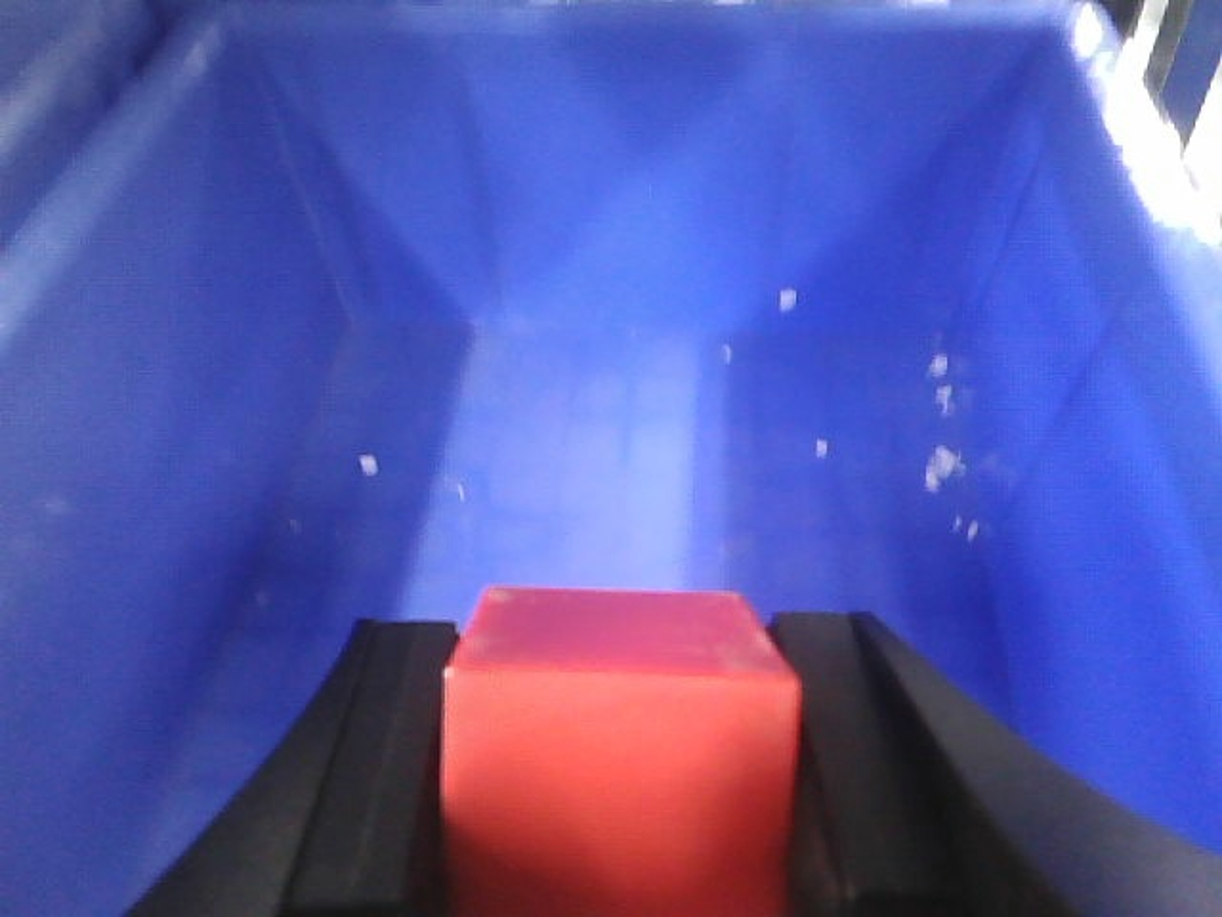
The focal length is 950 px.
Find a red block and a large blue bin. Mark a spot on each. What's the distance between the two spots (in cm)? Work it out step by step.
Red block: at (621, 725), depth ≈ 9.0 cm
Large blue bin: at (791, 306), depth ≈ 46.6 cm
Offset in the image plane ≈ 12.4 cm
Depth offset = 46.6 − 9.0 = 37.6 cm
Straight-line distance = √(offset in the image plane² + depth offset²) = √(12.4² + 37.6²) = 39.6 cm
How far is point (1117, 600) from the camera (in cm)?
28.3
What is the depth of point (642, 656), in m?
0.095
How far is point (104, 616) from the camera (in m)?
0.306
